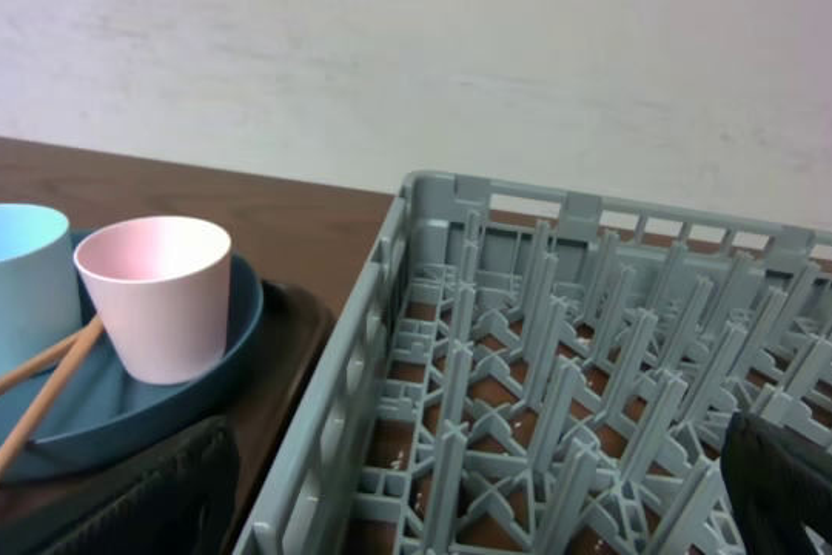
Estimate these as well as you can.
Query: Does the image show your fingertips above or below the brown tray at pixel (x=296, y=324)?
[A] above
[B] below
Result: [B] below
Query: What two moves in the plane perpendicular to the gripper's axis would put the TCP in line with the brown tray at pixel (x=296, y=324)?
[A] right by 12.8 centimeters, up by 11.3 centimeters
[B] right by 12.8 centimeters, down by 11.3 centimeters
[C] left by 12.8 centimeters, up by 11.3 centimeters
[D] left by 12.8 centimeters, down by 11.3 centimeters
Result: [D] left by 12.8 centimeters, down by 11.3 centimeters
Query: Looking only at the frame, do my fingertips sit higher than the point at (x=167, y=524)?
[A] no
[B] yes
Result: [B] yes
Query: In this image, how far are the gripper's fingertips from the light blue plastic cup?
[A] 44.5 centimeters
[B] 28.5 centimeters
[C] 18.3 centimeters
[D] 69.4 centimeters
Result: [B] 28.5 centimeters
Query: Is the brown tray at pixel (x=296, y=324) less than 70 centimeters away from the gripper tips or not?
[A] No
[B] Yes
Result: [B] Yes
